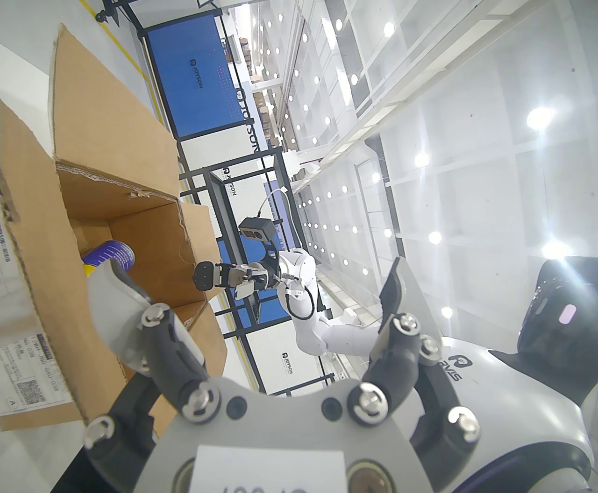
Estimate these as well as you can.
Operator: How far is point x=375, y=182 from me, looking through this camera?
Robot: 5.11 m
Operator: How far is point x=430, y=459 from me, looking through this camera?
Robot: 0.06 m
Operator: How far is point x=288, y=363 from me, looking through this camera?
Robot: 3.23 m
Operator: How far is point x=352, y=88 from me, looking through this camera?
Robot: 4.46 m
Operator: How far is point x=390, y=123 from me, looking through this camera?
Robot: 4.38 m
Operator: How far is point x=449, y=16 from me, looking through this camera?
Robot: 2.40 m
